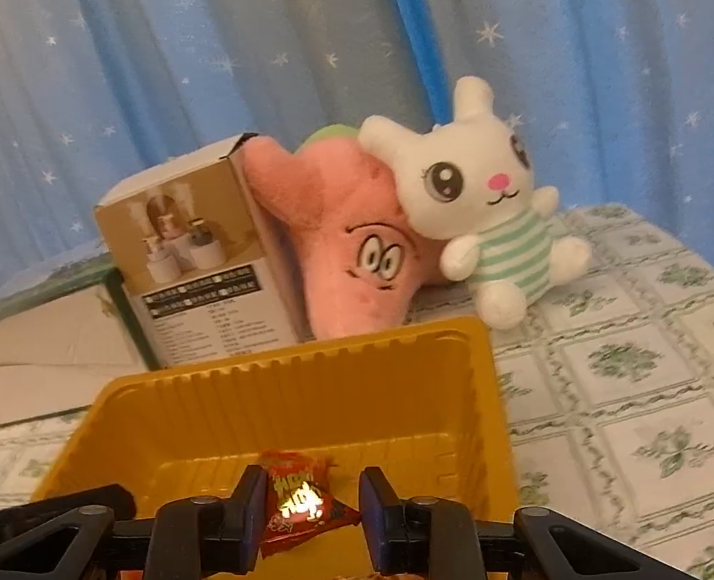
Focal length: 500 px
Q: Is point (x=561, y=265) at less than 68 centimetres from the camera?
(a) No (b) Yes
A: b
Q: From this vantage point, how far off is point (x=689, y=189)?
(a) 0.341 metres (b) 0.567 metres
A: b
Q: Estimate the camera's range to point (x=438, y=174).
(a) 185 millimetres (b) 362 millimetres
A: b
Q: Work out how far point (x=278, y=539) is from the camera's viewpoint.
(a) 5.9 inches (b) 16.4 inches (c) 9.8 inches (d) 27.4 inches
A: c
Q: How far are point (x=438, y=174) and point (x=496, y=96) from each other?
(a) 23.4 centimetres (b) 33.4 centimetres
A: a
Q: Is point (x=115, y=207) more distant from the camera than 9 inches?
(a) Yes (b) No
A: a
